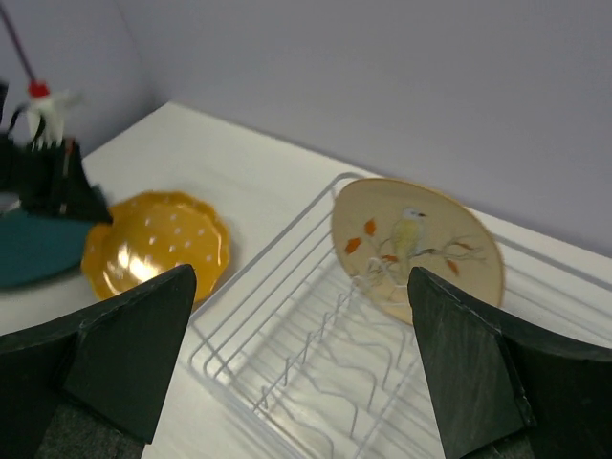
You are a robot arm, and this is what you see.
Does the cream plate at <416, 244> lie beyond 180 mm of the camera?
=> Yep.
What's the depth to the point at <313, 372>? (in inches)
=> Roughly 17 in.
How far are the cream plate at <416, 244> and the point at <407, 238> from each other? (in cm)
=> Roughly 1 cm.
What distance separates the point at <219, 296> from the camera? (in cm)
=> Roughly 51 cm.
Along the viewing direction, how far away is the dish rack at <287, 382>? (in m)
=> Roughly 0.43 m.
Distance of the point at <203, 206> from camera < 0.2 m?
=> Nope.
